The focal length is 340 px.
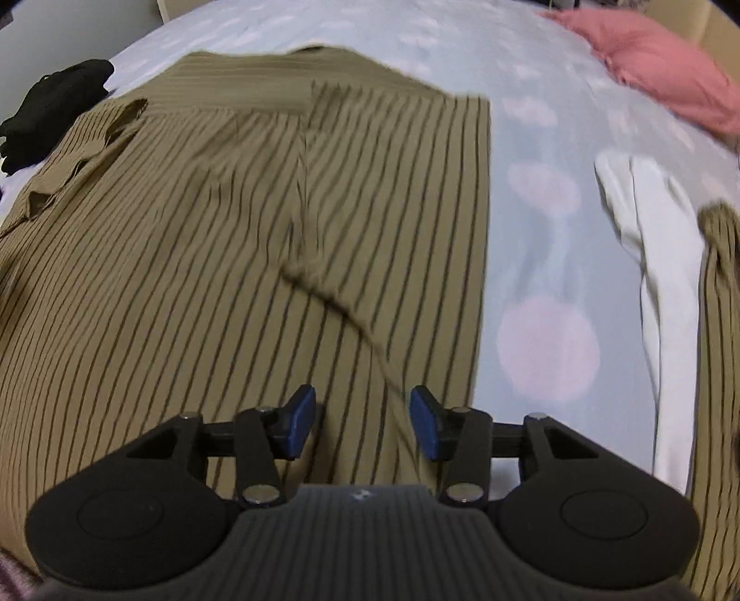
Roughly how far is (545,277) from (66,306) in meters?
0.338

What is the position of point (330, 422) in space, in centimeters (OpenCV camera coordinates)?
(-1.6, 5.2, 16.5)

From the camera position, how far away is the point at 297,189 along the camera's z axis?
240 mm

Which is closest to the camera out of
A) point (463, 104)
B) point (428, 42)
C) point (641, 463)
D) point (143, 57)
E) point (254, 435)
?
point (254, 435)

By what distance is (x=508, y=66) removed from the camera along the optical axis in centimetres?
36.9

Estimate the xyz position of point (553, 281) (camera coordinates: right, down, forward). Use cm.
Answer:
(12.0, -2.1, 19.8)

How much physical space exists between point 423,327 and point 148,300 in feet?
0.553

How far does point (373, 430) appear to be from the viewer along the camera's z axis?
0.533ft

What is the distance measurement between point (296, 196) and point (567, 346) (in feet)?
0.666

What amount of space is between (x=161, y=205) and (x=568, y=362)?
0.980 feet

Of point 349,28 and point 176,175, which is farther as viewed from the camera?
point 349,28

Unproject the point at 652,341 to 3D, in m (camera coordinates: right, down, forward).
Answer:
(0.188, 0.017, 0.169)

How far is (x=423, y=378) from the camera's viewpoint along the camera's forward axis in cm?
17.3

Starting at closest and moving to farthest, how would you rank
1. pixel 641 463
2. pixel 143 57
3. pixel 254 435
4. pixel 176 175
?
pixel 254 435
pixel 641 463
pixel 176 175
pixel 143 57

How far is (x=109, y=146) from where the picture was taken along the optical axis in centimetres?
29.1

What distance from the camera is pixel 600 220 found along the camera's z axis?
22.2 cm

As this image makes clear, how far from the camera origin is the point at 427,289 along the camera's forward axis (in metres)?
0.198

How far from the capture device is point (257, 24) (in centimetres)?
51.6

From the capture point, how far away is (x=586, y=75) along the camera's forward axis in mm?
387

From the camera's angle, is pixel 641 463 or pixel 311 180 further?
pixel 311 180

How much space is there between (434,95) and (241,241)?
10.04 inches

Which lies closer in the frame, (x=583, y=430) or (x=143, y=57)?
(x=583, y=430)

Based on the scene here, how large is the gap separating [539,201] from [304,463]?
0.781ft
